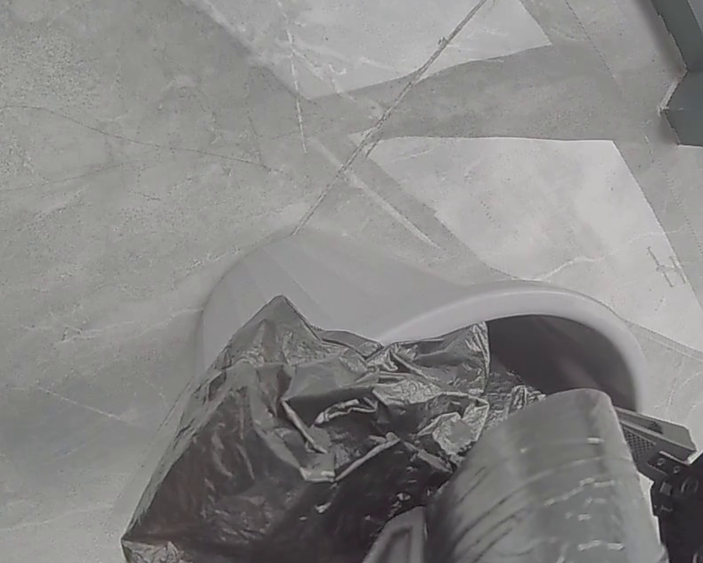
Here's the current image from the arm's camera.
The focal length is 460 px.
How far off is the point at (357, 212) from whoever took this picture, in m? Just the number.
0.373
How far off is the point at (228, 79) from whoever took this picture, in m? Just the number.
0.309
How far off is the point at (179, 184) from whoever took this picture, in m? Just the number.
0.318
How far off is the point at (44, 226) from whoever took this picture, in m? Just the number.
0.291
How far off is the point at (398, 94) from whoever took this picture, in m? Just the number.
0.356
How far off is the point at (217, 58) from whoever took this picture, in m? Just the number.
0.302
